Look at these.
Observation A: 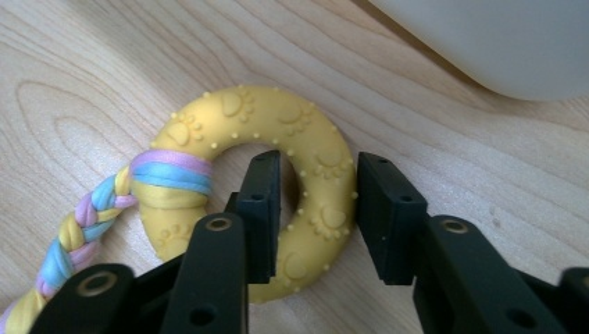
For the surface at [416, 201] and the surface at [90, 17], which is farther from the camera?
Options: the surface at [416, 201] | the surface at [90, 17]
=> the surface at [90, 17]
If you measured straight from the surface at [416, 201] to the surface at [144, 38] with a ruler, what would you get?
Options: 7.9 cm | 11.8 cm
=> 11.8 cm
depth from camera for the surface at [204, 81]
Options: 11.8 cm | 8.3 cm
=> 11.8 cm
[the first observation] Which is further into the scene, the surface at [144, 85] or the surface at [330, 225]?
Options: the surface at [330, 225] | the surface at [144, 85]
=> the surface at [144, 85]
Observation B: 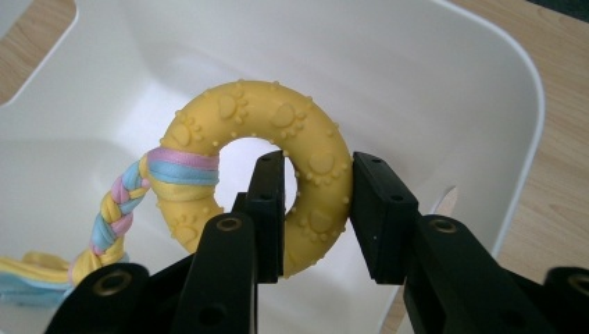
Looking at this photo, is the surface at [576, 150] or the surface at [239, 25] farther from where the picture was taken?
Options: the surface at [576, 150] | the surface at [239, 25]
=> the surface at [576, 150]
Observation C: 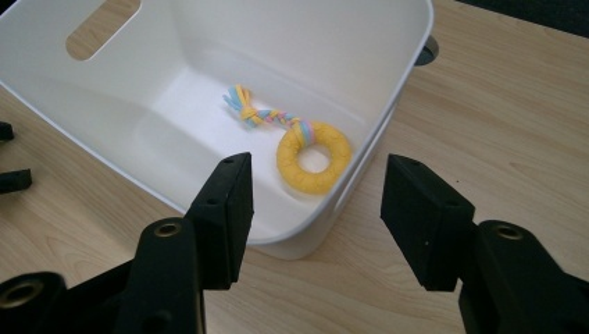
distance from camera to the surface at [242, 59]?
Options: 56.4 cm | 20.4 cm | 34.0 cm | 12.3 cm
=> 34.0 cm
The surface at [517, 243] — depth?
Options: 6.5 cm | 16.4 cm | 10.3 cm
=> 6.5 cm
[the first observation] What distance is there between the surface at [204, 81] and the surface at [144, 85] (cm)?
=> 2.3 cm
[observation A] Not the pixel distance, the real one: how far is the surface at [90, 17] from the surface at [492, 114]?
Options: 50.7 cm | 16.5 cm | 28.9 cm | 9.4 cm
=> 16.5 cm
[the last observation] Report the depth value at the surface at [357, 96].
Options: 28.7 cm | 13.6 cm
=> 28.7 cm
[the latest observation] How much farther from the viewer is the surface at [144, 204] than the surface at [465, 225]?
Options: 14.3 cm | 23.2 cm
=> 23.2 cm
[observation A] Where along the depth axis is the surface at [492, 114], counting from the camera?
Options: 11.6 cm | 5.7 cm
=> 11.6 cm
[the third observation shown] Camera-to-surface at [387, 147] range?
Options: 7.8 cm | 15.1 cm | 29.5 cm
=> 29.5 cm
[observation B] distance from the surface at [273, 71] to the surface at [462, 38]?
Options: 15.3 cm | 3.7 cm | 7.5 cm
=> 15.3 cm
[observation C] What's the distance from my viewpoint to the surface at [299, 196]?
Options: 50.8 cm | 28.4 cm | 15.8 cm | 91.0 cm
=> 28.4 cm
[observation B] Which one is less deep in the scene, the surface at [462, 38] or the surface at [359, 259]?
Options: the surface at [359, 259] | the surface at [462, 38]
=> the surface at [462, 38]
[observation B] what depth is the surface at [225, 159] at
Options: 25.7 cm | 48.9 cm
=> 25.7 cm
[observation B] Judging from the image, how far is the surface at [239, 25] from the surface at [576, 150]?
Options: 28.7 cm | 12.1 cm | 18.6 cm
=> 28.7 cm
